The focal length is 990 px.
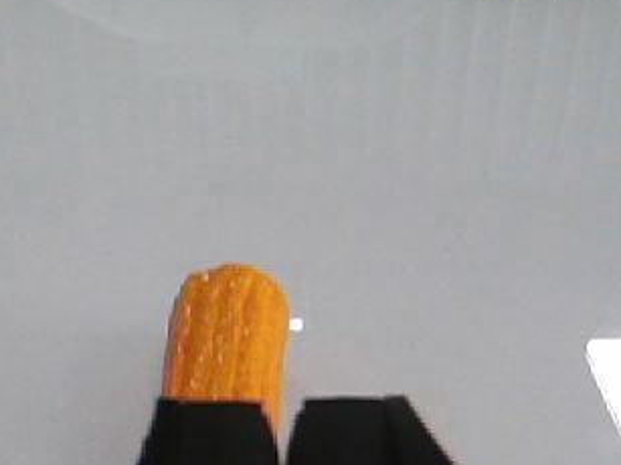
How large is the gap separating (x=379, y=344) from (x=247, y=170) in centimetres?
17.1

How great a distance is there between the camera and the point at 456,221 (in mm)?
520

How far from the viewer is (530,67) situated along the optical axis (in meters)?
0.719

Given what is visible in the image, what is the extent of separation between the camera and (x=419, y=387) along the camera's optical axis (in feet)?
1.323

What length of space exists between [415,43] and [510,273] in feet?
1.059

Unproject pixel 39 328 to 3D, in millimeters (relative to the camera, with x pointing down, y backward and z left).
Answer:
(41, -426, 117)

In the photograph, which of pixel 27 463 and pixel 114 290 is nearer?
pixel 27 463

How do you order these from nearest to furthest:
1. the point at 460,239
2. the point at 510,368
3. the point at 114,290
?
the point at 510,368
the point at 114,290
the point at 460,239

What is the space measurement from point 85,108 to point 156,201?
0.448ft

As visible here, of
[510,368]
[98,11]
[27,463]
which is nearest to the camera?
[27,463]

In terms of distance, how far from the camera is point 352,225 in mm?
514

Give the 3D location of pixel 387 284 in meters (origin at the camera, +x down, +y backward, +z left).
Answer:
(0.024, -0.466, -0.036)

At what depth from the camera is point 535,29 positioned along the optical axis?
789 mm

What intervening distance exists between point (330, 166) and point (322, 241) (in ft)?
0.273

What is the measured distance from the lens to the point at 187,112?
0.631 metres

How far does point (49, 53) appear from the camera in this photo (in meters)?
0.710

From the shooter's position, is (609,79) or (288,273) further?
(609,79)

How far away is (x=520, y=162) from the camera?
58.4cm

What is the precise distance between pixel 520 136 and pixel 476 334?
0.701 feet

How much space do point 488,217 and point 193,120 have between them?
20.1 centimetres

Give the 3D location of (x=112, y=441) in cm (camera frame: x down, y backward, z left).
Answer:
(7.7, -36.8, 7.3)

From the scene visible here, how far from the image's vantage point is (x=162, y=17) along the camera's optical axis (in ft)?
2.584

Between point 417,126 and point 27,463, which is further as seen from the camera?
point 417,126
